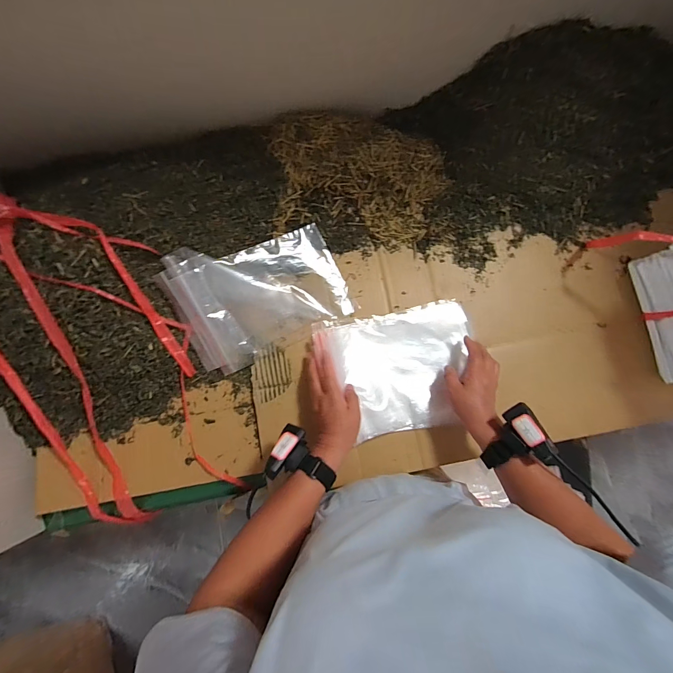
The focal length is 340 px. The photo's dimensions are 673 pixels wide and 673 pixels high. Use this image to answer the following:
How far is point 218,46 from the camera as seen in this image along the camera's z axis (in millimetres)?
792

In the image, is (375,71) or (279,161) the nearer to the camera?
(279,161)

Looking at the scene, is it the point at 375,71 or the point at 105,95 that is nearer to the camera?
the point at 105,95

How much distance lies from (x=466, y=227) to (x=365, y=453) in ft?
1.411

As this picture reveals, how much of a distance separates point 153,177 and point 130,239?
0.093 meters

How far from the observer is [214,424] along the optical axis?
551 millimetres

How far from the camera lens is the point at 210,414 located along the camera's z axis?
21.88 inches

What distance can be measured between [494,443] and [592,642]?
291mm

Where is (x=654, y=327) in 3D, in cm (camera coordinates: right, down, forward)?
(53.5, -1.5, 57.4)

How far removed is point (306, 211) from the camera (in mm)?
586

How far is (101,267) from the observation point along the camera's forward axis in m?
0.476

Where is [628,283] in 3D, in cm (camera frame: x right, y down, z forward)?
(51.2, -9.2, 59.9)

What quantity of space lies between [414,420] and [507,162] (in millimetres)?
465

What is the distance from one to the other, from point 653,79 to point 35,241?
38.00 inches

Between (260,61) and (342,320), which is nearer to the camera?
(342,320)

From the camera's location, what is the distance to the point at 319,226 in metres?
0.594

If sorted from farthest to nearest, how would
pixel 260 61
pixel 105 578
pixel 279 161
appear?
pixel 105 578, pixel 260 61, pixel 279 161

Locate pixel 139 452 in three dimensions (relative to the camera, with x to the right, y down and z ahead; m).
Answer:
(-0.309, 0.182, 0.536)

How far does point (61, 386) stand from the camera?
51.3cm

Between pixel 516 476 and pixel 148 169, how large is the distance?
64.6 centimetres

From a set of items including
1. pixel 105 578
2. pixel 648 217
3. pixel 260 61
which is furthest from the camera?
pixel 105 578

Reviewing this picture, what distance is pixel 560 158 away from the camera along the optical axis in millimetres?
571

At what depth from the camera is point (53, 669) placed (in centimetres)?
99.1
